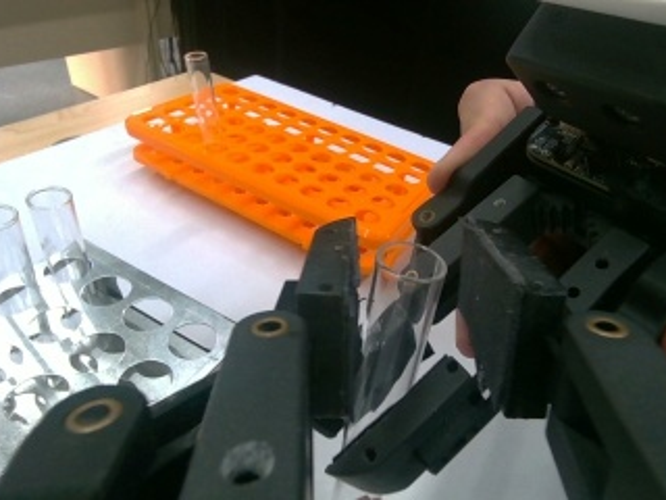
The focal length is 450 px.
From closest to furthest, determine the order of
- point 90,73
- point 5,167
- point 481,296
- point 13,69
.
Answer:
point 481,296 → point 5,167 → point 90,73 → point 13,69

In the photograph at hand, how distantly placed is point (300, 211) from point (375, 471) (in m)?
0.229

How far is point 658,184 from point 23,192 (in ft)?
1.351

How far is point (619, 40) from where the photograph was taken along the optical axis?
0.085m

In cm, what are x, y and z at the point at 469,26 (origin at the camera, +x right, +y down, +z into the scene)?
(30.0, -49.2, 96.9)

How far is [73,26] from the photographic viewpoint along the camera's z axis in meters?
1.482

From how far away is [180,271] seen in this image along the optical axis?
1.037 ft

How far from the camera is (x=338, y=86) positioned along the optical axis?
1257mm

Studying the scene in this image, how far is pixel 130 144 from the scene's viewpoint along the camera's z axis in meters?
0.436

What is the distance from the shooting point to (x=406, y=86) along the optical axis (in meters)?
1.126

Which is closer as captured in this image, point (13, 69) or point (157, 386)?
point (157, 386)

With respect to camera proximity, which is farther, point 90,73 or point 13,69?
point 13,69

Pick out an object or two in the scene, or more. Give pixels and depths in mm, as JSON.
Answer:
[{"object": "test tube", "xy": [396, 319], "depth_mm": 88}]

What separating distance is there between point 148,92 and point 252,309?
405mm

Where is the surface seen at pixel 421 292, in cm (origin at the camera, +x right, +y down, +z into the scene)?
(1.7, 0.8, 8.6)

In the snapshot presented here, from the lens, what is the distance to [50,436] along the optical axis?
5.6cm

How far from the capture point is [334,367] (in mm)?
78

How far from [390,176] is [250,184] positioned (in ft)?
0.345
